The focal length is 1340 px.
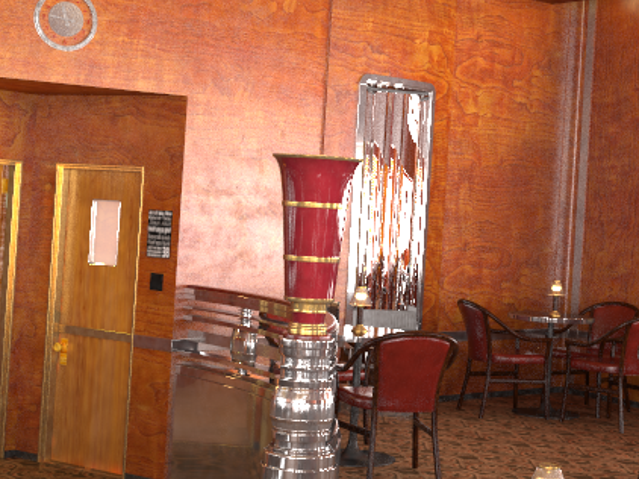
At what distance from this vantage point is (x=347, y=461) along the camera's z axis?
750 centimetres

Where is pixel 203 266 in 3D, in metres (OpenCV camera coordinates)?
(-0.73, 0.17, 8.65)

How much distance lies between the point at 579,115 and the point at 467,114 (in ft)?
4.27

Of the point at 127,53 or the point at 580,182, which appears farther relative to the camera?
the point at 580,182

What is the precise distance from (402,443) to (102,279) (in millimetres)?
2302

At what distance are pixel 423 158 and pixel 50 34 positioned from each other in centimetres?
294

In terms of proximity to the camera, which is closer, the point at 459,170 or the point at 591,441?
the point at 591,441

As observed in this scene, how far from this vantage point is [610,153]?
10621mm

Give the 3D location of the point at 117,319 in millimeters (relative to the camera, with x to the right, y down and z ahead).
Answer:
(-1306, 514, 8929)

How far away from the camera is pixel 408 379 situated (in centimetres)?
686

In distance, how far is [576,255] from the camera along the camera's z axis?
1091cm

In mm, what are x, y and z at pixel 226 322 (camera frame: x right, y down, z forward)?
(-555, 496, 8216)

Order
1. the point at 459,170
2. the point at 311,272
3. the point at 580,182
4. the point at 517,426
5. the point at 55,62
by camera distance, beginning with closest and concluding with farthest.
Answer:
the point at 311,272
the point at 55,62
the point at 517,426
the point at 459,170
the point at 580,182

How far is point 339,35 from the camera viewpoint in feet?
30.2

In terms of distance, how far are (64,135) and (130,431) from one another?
202 cm

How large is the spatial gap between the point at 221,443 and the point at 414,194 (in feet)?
8.51

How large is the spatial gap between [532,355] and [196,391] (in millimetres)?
2505

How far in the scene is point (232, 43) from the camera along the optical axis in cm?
868

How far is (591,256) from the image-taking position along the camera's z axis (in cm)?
1078

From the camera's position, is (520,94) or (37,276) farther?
(520,94)

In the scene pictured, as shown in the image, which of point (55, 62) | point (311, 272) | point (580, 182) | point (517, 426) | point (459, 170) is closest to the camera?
point (311, 272)

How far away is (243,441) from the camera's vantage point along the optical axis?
7.89 meters

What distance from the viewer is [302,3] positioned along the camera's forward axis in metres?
9.03
